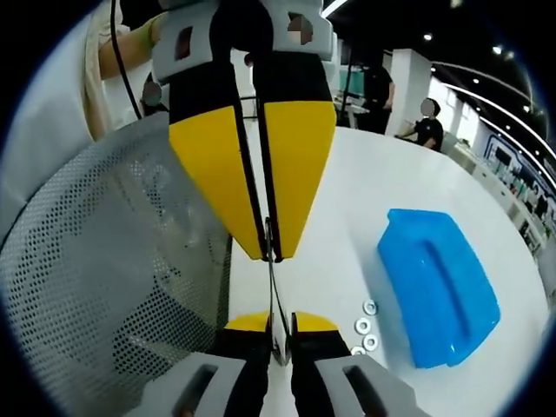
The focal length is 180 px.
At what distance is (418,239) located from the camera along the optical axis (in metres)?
0.199

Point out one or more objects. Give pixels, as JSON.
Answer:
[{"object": "blue container", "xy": [439, 296]}]

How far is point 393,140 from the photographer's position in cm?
64.3

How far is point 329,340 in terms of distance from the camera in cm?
6.7

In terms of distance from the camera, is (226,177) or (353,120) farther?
(353,120)

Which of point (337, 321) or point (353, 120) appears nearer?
point (337, 321)

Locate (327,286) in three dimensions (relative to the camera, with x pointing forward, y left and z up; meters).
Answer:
(0.164, -0.044, -0.061)

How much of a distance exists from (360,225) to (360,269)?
72 mm

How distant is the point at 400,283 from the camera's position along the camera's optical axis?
0.481ft

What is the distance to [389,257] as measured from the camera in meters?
0.172

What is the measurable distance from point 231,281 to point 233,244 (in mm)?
46

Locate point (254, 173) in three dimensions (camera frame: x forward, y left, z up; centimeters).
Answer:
(31.3, 4.5, 8.6)

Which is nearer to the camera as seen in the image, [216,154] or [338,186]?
[216,154]

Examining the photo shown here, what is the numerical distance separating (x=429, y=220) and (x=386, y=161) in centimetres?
30.6

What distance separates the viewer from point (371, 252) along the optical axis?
19.6 centimetres

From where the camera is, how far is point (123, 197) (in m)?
0.110

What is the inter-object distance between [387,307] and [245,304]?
136mm

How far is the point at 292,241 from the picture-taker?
54mm
